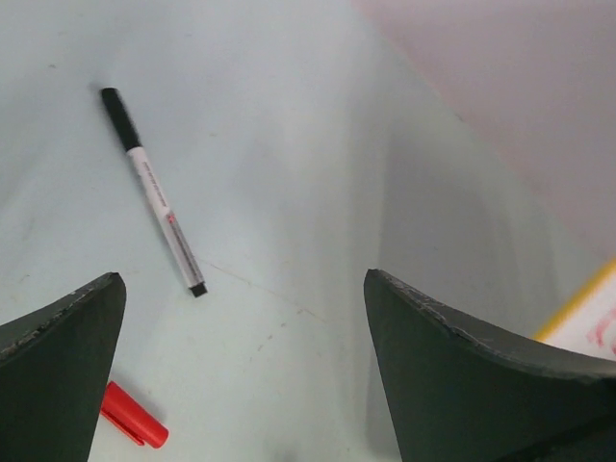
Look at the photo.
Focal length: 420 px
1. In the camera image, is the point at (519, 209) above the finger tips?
Yes
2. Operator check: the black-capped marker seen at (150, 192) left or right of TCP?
Left
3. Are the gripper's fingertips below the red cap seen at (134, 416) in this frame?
No
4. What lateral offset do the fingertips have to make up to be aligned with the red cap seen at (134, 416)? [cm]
Left: 5.7 centimetres
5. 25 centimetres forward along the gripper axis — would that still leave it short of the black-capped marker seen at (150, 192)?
No
